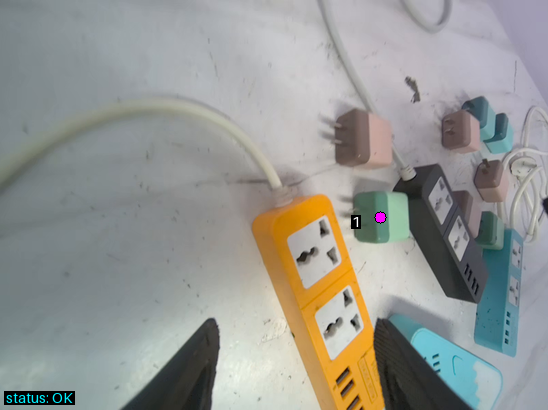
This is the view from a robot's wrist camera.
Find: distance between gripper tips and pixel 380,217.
about 125 millimetres

